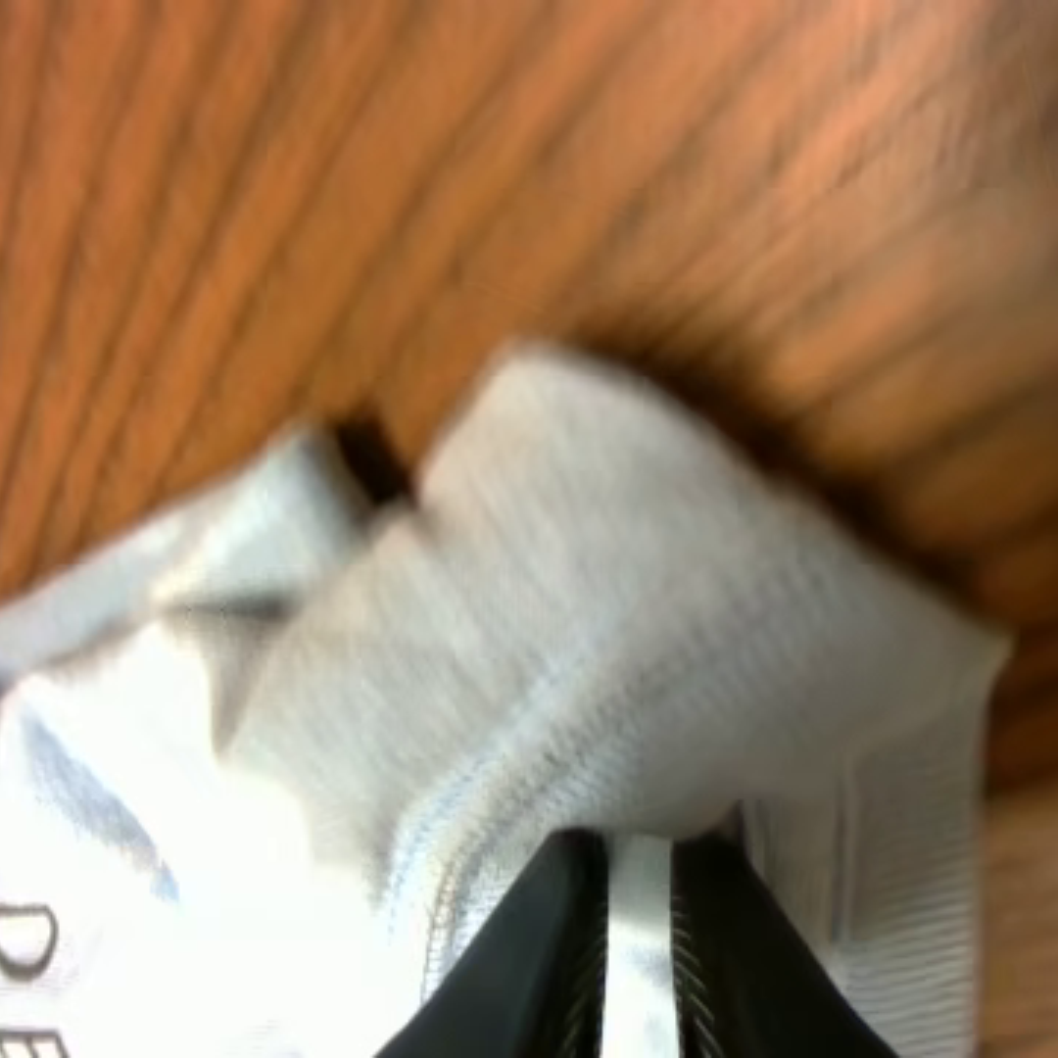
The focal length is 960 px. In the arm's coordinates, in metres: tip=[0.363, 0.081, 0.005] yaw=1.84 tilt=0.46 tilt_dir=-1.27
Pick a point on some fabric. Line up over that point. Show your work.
Fabric: pixel (168, 824)
Going straight down, the gripper lands at: (632, 874)
Offset right in the picture: about -0.071 m
Offset up in the picture: about -0.022 m (as if seen from straight overhead; perspective puts the point's pixel above the landing spot)
Picture right, in the arm's axes = (cos(yaw), sin(yaw)) = (cos(1.84), sin(1.84)) = (-0.266, 0.964)
Picture up, in the arm's axes = (-sin(yaw), cos(yaw)) = (-0.964, -0.266)
Move = offset right * picture right + offset up * picture up = -0.071 * (-0.266, 0.964) + (-0.022) * (-0.964, -0.266) = (0.040, -0.063) m
Goal = tip + move = (0.363, 0.081) + (0.040, -0.063) = (0.403, 0.018) m
Length of the move = sqrt(0.040^2 + (-0.063)^2) = 0.075 m
Already lined up (within 0.02 m)? 0.075 >= 0.02, so no
